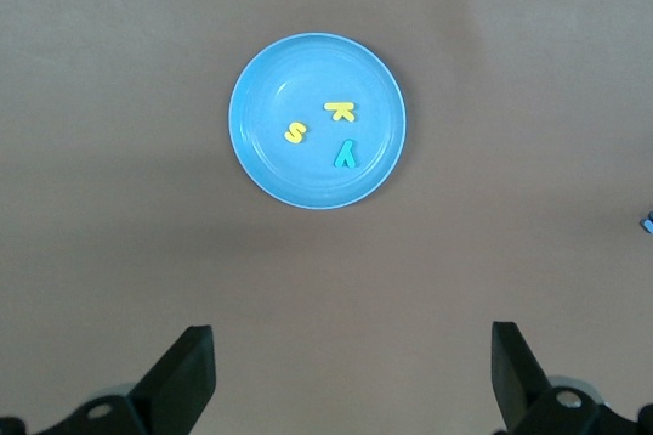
Judging by eye, the blue plate is 55.4 cm from the camera.
The blue plate has a width of 19.6 cm.
